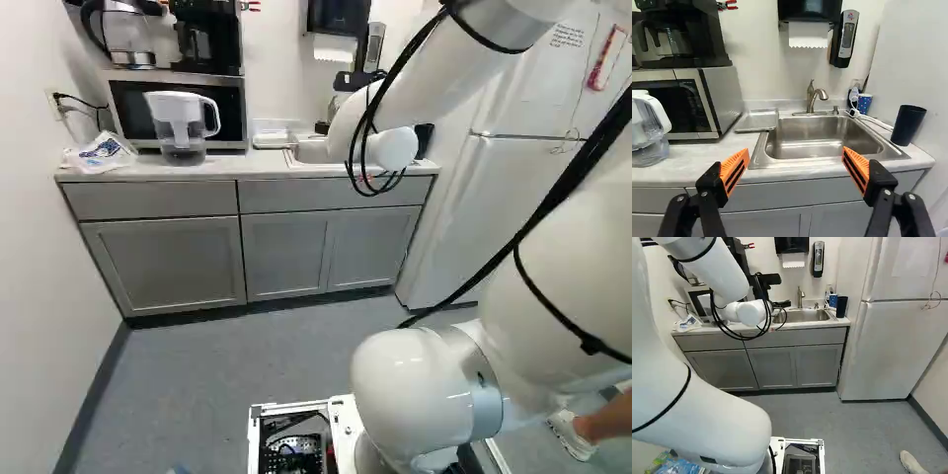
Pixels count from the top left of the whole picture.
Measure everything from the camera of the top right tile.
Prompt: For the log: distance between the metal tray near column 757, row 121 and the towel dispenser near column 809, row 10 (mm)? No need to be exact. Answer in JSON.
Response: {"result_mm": 616}

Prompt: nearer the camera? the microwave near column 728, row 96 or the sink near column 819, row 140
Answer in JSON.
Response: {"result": "microwave"}

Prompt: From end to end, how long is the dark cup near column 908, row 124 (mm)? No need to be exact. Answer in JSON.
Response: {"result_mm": 186}

